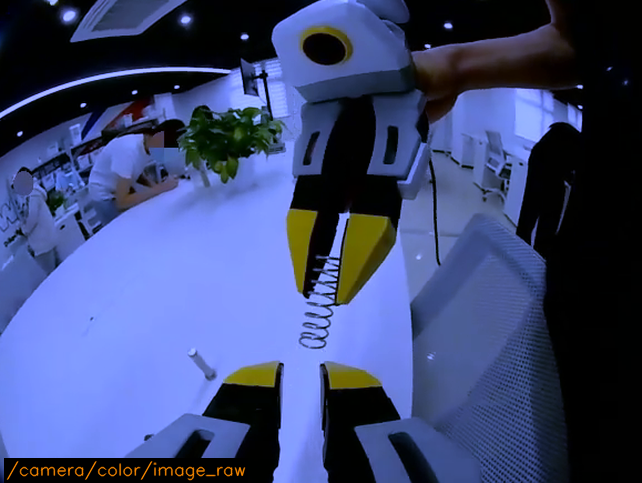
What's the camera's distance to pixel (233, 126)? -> The camera is separated from pixel (233, 126) by 641 millimetres.
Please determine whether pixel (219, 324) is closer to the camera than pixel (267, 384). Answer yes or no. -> No.
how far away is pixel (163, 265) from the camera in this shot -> Pixel (163, 265) sits 437 millimetres from the camera.
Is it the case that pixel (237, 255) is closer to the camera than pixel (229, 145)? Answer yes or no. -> Yes.
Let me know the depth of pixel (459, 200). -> The range from the camera to pixel (459, 200) is 2683 millimetres.
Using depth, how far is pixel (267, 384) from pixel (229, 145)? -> Going straight from pixel (267, 384) to pixel (229, 145) covers 739 millimetres.
